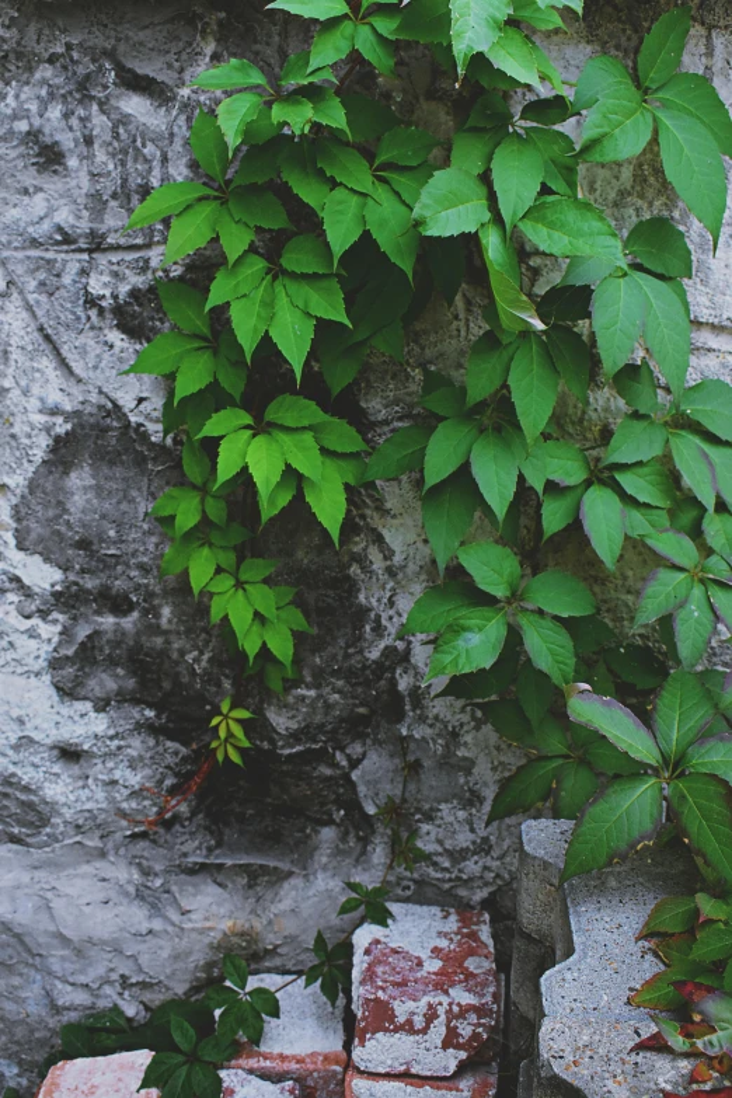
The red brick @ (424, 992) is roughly 10.7cm across.
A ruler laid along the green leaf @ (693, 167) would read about 9.3cm.
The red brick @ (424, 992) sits 98.2cm from the camera.
